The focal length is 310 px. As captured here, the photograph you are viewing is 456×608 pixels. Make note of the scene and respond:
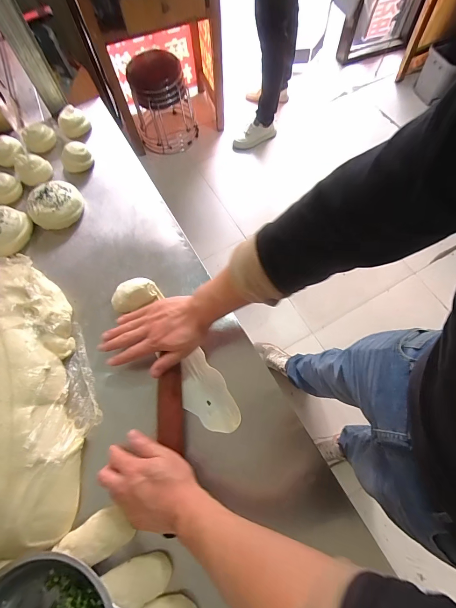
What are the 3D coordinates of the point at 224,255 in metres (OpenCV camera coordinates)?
(-0.021, -0.253, 1.608)

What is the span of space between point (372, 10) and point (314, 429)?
2654 millimetres

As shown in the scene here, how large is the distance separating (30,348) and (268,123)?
190.4 cm

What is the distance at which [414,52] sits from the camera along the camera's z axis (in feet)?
6.622

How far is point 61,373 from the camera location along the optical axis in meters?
0.533

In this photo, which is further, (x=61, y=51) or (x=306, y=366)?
(x=61, y=51)

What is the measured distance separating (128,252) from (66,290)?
0.465 ft

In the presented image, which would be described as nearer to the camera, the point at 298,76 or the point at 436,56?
the point at 436,56

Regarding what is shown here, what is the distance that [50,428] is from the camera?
48.8 cm

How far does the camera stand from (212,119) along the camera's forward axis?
1948 millimetres

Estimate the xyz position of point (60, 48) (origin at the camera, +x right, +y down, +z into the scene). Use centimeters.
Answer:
(-67.4, -102.8, 125.0)

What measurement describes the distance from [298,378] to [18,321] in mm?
967

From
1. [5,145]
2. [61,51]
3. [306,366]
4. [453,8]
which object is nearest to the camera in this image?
[5,145]

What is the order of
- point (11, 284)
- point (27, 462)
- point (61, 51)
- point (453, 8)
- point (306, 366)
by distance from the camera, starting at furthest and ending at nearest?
point (453, 8)
point (61, 51)
point (306, 366)
point (11, 284)
point (27, 462)

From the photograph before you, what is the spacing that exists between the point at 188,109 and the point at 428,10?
151.9cm

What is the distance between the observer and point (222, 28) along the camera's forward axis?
149.1 cm

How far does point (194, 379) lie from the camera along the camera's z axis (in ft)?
1.757

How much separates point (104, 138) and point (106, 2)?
947 millimetres

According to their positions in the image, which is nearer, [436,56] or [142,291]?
[142,291]

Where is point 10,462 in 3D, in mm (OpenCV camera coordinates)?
(-313, 228, 446)

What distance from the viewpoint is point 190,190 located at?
72.96 inches

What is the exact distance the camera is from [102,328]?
58.6 cm

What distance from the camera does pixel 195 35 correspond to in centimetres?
174.7
